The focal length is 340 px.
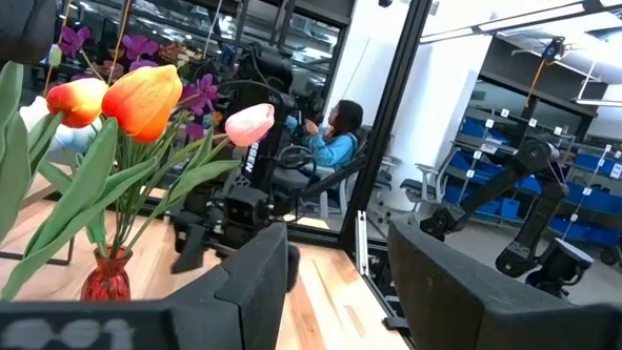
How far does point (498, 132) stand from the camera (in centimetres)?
481.8

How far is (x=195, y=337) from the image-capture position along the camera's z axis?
1.55 inches

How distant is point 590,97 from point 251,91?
5.867 metres

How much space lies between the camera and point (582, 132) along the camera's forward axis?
4.822 m

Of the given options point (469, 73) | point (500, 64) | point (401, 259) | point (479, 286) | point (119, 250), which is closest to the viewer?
point (479, 286)

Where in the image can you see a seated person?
(334,138)

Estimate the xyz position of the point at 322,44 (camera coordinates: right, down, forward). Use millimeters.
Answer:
(155, -1763, 4606)

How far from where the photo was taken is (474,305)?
6.1cm

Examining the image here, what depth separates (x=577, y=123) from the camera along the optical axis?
4807mm

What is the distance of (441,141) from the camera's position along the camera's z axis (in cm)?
439.9

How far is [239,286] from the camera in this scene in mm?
65

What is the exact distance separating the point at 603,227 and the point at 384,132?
5.801 metres

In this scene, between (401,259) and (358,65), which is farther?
(358,65)

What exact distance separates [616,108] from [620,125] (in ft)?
0.788

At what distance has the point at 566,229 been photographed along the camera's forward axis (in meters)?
4.941

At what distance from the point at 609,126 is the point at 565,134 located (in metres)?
0.556

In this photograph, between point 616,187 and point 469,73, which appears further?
point 616,187

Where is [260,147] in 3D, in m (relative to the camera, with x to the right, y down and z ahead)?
(-0.082, -0.044, 0.554)
